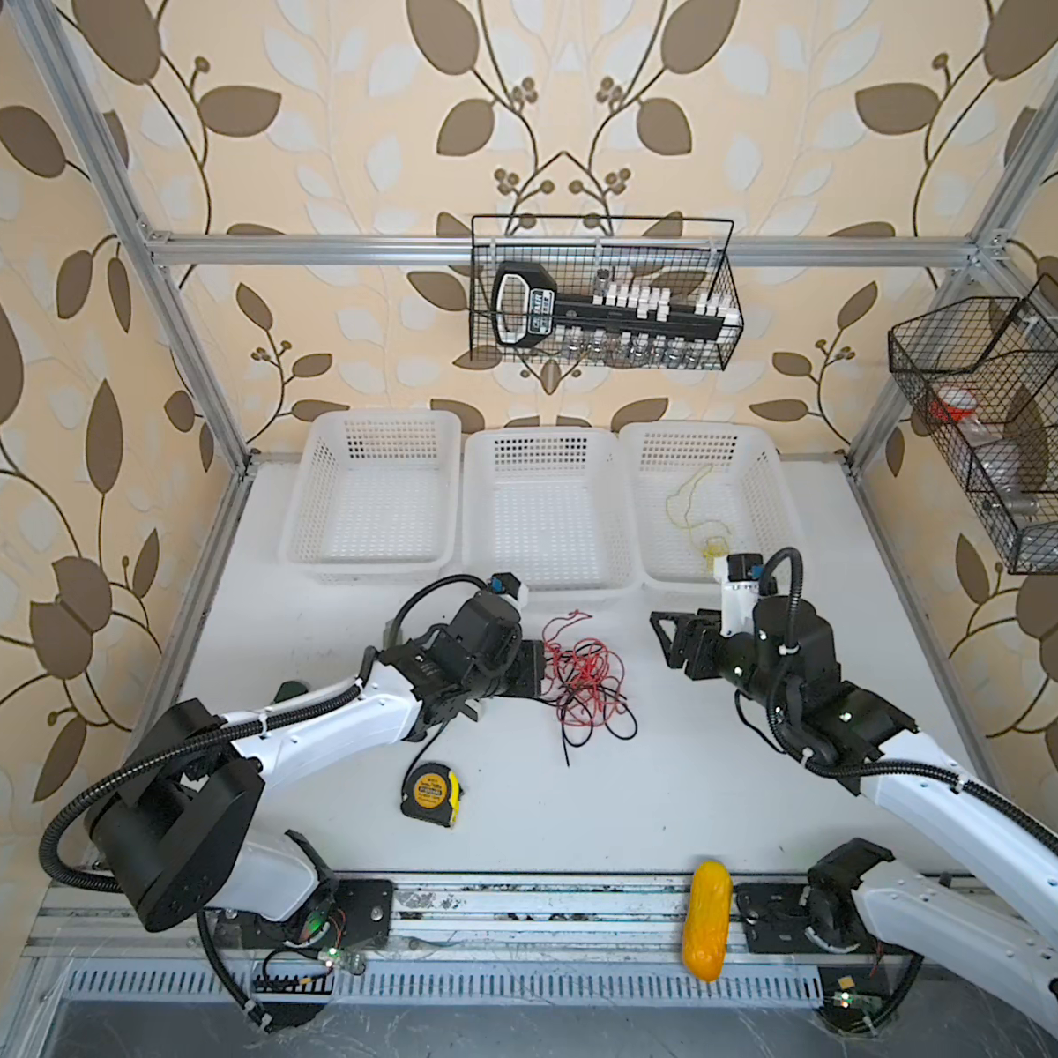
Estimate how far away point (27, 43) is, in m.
0.73
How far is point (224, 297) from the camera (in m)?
1.01
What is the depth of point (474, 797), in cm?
85.1
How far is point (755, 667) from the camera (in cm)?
63.9
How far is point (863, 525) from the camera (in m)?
1.13
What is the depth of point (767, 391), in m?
1.13
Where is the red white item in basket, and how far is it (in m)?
(957, 403), 0.819 m
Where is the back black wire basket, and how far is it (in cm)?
(598, 293), 83.1 cm
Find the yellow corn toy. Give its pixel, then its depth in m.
(704, 932), 0.707 m
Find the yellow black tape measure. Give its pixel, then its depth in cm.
(432, 793), 81.6 cm
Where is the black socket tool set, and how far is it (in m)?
(634, 322), 0.837 m
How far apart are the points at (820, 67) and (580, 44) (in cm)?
28.9
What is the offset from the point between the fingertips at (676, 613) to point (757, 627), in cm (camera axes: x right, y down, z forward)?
2.4, -1.4, -20.1
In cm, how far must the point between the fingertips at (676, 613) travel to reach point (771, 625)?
20.6
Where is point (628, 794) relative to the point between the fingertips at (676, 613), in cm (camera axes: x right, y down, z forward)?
-5.4, 24.0, 3.3
